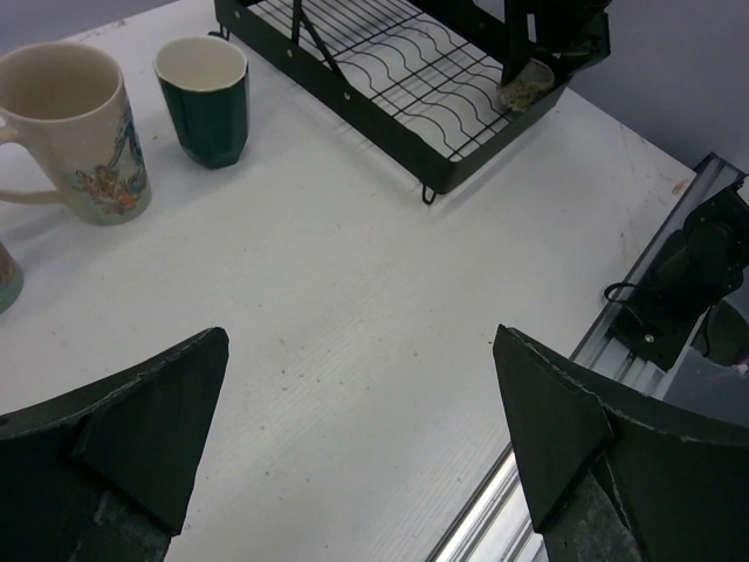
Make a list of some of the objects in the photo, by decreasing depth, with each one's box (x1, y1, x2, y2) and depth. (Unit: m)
black wire dish rack: [214, 0, 568, 204], 0.615 m
green cup: [153, 36, 249, 169], 0.450 m
floral ceramic mug: [0, 42, 151, 225], 0.386 m

